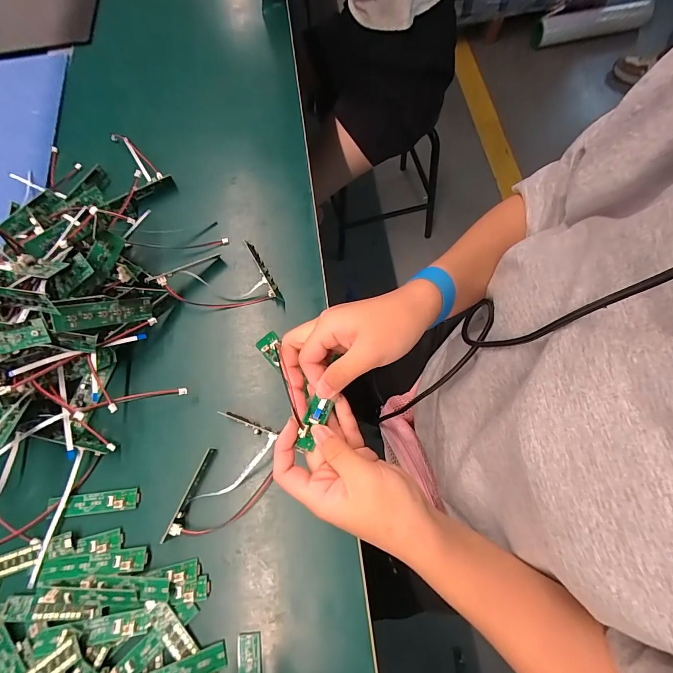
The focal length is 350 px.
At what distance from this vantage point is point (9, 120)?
507 mm

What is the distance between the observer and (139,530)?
12.57 inches

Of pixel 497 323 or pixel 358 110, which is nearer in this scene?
pixel 497 323

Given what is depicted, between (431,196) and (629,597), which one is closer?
(629,597)

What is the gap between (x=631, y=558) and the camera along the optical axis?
0.584 ft

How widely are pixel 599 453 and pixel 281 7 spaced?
0.762 meters

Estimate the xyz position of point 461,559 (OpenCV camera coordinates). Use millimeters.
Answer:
(84, 150, 238)

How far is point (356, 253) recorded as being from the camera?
1220 millimetres

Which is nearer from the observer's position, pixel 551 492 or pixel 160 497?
pixel 551 492

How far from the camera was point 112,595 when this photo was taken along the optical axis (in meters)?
0.292

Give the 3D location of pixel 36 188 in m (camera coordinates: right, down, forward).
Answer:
(-0.390, -0.192, 0.459)

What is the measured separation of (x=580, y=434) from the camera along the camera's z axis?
0.212 m

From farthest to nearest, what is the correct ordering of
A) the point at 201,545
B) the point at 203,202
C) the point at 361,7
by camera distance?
the point at 361,7
the point at 203,202
the point at 201,545

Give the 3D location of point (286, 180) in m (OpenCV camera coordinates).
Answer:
(-0.066, -0.203, 0.460)

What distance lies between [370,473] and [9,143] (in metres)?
0.646

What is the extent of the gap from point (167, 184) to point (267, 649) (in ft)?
1.642

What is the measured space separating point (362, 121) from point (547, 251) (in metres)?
0.668

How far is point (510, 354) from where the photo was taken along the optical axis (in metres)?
0.266

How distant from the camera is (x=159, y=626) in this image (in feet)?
0.949

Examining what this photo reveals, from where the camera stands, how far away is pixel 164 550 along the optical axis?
12.32 inches

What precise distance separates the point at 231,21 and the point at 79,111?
0.299m

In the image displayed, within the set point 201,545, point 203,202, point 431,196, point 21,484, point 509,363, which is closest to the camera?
point 509,363
